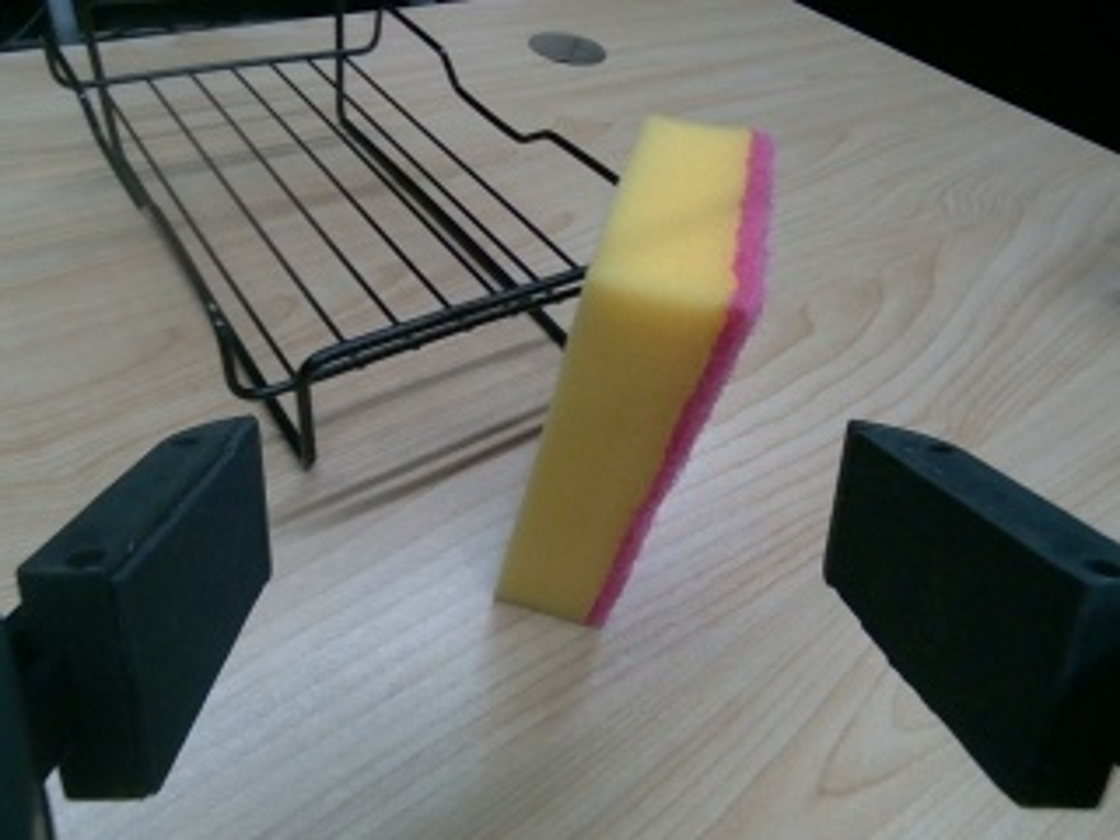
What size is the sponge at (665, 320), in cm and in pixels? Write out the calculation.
Real span ≈ 12.3 cm
Edge pixels: (575, 622), (722, 132)
Apparent span = √((722 - 575)² + (622 - 132)²) = 512 px
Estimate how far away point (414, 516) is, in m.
0.221
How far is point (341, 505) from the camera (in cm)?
22.1
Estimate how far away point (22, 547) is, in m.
0.198
